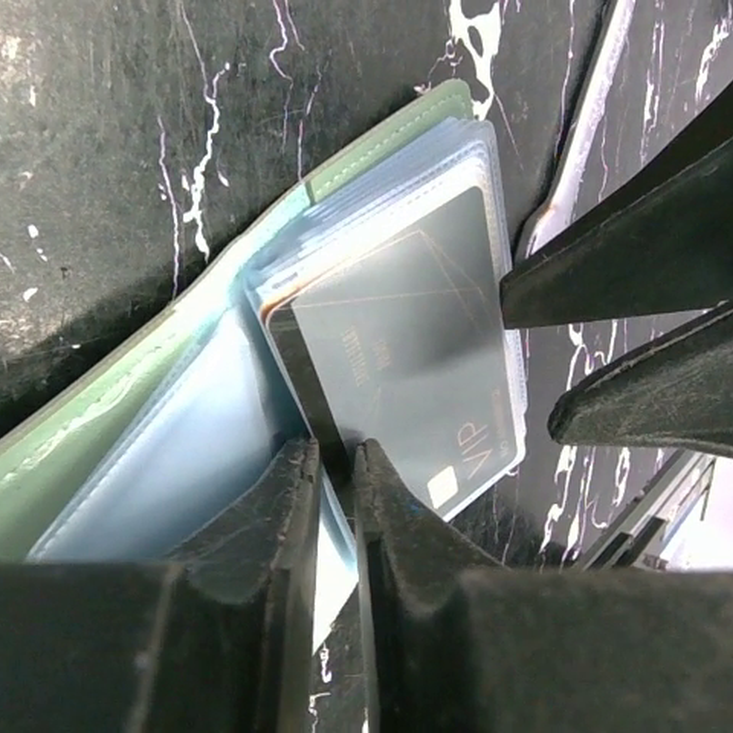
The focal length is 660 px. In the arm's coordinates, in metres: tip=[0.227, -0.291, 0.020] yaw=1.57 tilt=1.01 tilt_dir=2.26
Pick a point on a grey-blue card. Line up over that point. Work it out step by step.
Grey-blue card: at (411, 367)
Spot straight below the gripper: (302, 440)
Error right in the picture ≈ 0.016 m
Error up in the picture ≈ 0.018 m
Picture right, in the arm's axes = (cos(yaw), sin(yaw)) = (cos(1.57), sin(1.57)) = (0.001, 1.000)
Picture up, in the arm's axes = (-sin(yaw), cos(yaw)) = (-1.000, 0.001)
Move = error right · picture right + error up · picture up = 0.016 · (0.001, 1.000) + 0.018 · (-1.000, 0.001) = (-0.018, 0.016) m
Goal = tip + move = (0.227, -0.291) + (-0.018, 0.016) = (0.209, -0.275) m
Length of the move = √((-0.018)² + 0.016²) = 0.024 m
Lined up before moving (within 0.02 m)? 0.024 ≥ 0.02, so no
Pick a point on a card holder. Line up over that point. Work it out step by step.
Card holder: at (16, 481)
Spot straight below the gripper: (302, 440)
Error right in the picture ≈ -0.068 m
Error up in the picture ≈ 0.018 m (measured parallel to the ground, though from here the point appears below the landing spot)
Picture right, in the arm's axes = (cos(yaw), sin(yaw)) = (cos(1.57), sin(1.57)) = (0.001, 1.000)
Picture up, in the arm's axes = (-sin(yaw), cos(yaw)) = (-1.000, 0.001)
Move = error right · picture right + error up · picture up = -0.068 · (0.001, 1.000) + 0.018 · (-1.000, 0.001) = (-0.018, -0.068) m
Goal = tip + move = (0.227, -0.291) + (-0.018, -0.068) = (0.209, -0.359) m
Length of the move = √((-0.018)² + (-0.068)²) = 0.070 m
Lined up before moving (within 0.02 m)? 0.070 ≥ 0.02, so no
